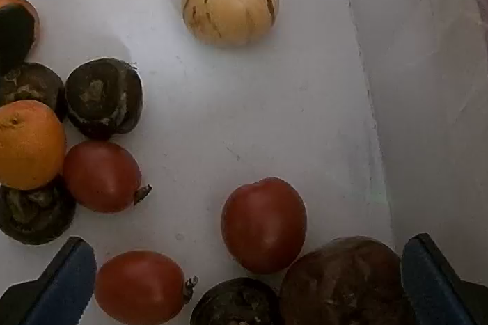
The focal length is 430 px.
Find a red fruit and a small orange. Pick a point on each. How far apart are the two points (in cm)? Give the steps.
Red fruit: pixel (265, 214), depth ≈ 17.0 cm
Small orange: pixel (21, 142), depth ≈ 15.9 cm
Gap across the image ≈ 10.5 cm
Depth gap = 17.0 - 15.9 = 1.1 cm
Total distance = √(gap across the image² + depth gap²) = √(10.5² + 1.1²) = 10.6 cm
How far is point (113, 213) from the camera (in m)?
0.20
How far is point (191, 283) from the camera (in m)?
0.18
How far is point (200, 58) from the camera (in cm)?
21.4
